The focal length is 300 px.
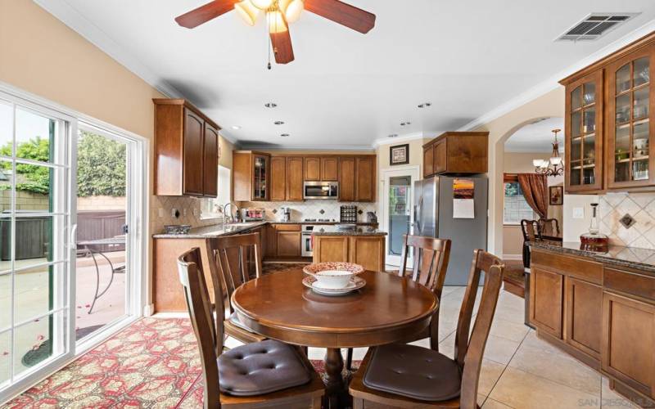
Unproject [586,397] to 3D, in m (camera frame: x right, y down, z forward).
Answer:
(1.64, 1.23, 1.91)

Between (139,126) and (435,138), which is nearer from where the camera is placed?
(139,126)

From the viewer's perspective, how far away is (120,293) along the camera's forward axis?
11.7 feet

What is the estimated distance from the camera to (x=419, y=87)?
3396mm

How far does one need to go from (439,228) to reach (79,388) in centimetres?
420

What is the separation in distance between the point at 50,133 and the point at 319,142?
186 inches

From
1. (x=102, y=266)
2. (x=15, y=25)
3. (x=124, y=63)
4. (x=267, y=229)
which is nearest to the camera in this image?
(x=15, y=25)

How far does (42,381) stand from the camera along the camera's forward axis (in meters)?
1.98

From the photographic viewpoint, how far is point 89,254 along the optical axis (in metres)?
3.13

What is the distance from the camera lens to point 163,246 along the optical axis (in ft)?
10.6

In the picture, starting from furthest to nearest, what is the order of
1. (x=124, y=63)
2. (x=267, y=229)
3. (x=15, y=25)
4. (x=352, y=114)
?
(x=267, y=229) > (x=352, y=114) > (x=124, y=63) > (x=15, y=25)

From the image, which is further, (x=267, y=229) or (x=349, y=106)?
(x=267, y=229)

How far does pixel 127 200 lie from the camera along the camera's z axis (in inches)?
119

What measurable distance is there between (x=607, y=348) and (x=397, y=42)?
265 cm

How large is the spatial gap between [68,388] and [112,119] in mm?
2034

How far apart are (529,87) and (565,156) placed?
1.03m

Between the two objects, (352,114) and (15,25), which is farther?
(352,114)

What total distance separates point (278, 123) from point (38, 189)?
3378 millimetres

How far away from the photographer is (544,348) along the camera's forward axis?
101 inches

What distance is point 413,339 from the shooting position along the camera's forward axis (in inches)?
51.2

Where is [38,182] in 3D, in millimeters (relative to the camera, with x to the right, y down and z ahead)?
(-1967, -147, 2047)

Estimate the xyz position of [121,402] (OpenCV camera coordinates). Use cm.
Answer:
(-124, 119, 181)

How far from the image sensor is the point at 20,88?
1816mm
